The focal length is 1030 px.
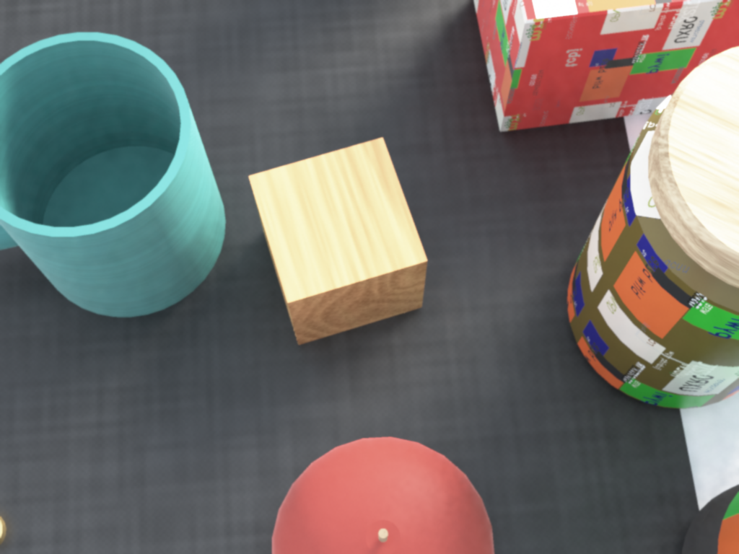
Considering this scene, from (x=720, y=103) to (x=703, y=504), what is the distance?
0.500 feet

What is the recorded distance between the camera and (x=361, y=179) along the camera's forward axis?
0.341 m

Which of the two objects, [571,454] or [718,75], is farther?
[571,454]

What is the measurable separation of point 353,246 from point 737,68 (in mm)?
128

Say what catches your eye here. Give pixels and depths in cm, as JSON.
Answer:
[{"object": "block", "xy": [340, 239], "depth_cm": 33.4}]

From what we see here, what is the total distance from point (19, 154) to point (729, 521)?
0.843 ft

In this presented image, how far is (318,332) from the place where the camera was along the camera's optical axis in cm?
36.4

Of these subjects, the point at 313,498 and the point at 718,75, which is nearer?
the point at 718,75

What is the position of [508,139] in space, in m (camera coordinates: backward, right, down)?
(-0.398, 0.053, -0.053)

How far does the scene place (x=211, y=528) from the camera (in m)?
0.348

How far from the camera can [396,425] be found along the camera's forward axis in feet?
1.180

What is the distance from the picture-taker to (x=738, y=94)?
0.262 meters

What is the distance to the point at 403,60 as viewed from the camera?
41.1 cm

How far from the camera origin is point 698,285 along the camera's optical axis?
0.264 metres

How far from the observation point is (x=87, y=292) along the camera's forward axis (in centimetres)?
35.1

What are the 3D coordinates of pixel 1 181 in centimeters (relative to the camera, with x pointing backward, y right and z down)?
(-34.1, -12.1, -3.2)

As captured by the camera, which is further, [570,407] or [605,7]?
[570,407]
